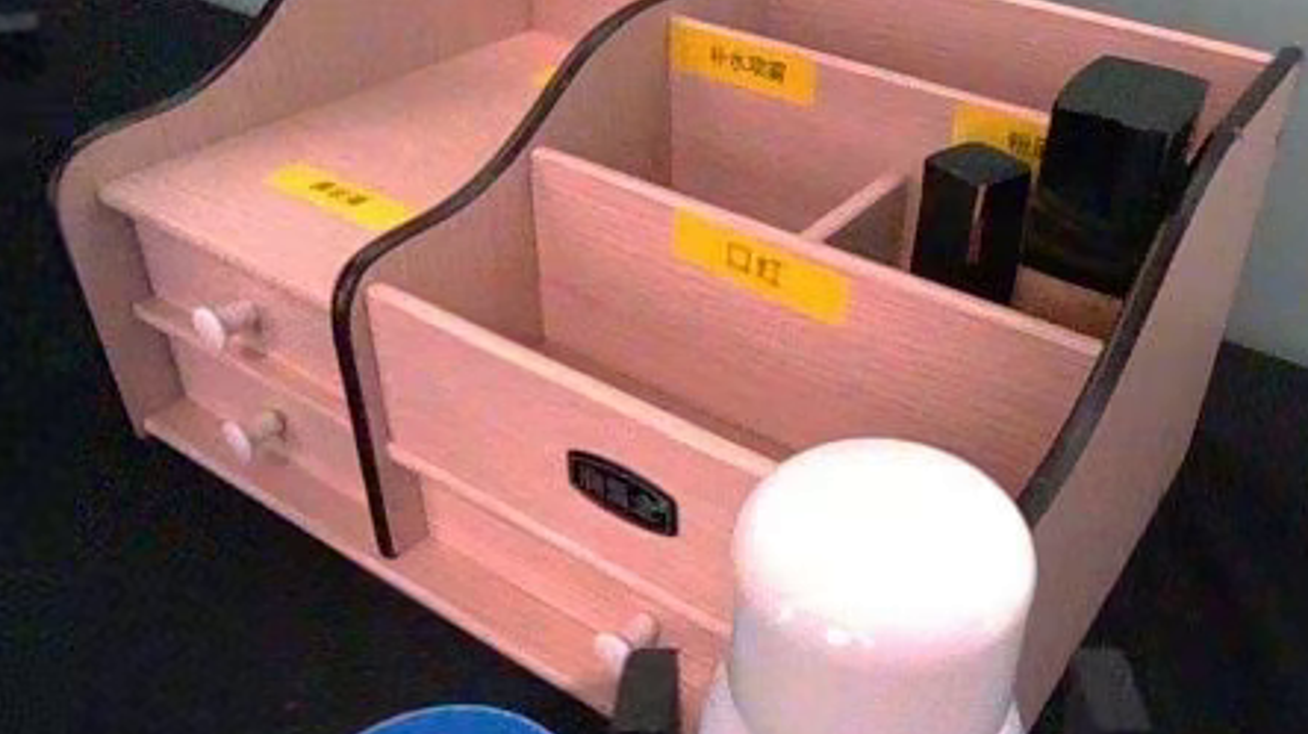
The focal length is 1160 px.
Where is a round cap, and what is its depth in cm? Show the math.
Position in the image: (882, 558)
Edge pixels: (737, 607), (1022, 621)
Apparent size = √((1022 - 737)² + (621 - 607)²) = 285 px
True size ≈ 3.1 cm
Distance = focal length · true size / apparent size = 1160 · 3.1 / 285 = 12.6 cm
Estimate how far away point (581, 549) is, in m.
0.267
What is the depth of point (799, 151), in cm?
33.1
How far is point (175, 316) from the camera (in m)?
0.332
